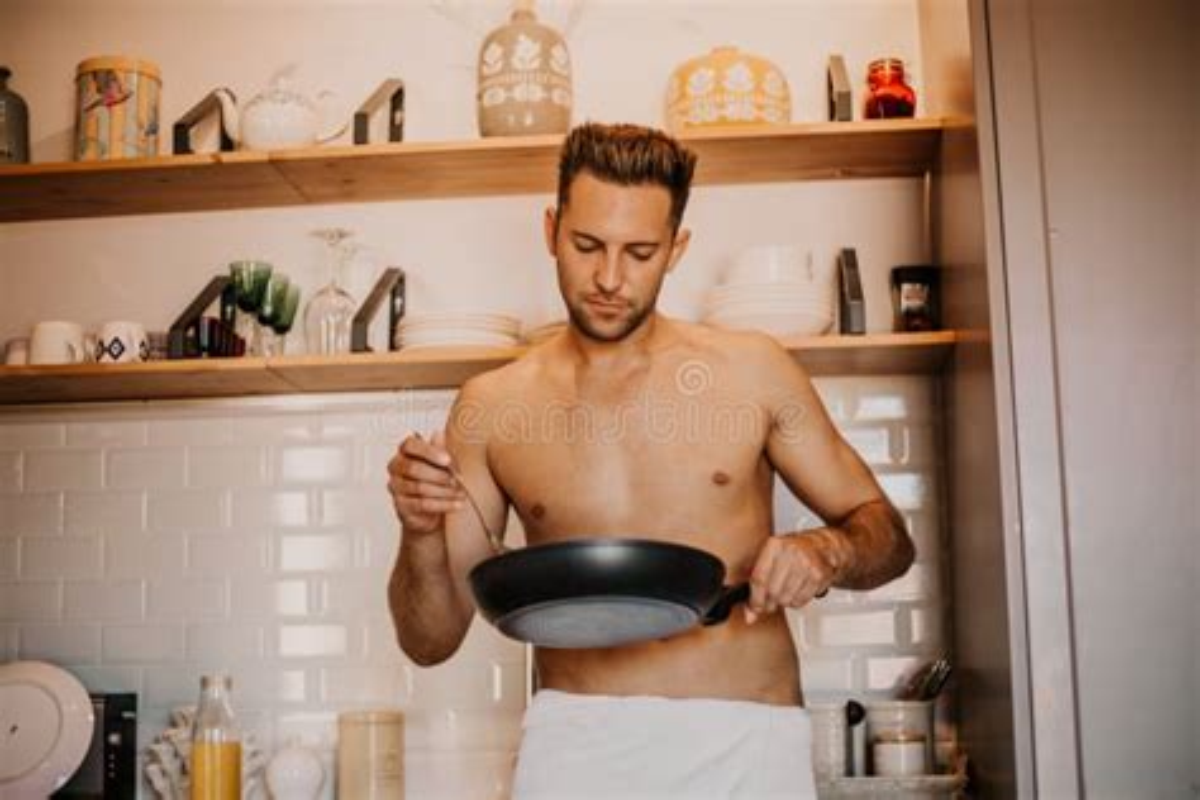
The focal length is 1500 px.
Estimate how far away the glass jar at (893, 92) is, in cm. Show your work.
Edge pixels: (889, 57), (889, 119)
Actual span ≈ 11.3 cm
Span in the image = 119 - 57 = 62 px
Distance = focal length · actual span / span in the image = 1500 · 11.3 / 62 = 273.4 cm
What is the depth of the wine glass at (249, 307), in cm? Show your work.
Edge pixels: (256, 260), (246, 353)
Actual span ≈ 17.4 cm
Span in the image = √((256 - 246)² + (353 - 260)²) = 94 px
Distance = focal length · actual span / span in the image = 1500 · 17.4 / 94 = 277.7 cm
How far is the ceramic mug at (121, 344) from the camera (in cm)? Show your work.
Edge pixels: (95, 342), (148, 342)
Actual span ≈ 9.9 cm
Span in the image = 148 - 95 = 53 px
Distance = focal length · actual span / span in the image = 1500 · 9.9 / 53 = 280.2 cm
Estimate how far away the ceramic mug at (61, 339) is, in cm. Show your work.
Edge pixels: (29, 343), (86, 343)
Actual span ≈ 10.7 cm
Span in the image = 86 - 29 = 57 px
Distance = focal length · actual span / span in the image = 1500 · 10.7 / 57 = 281.6 cm
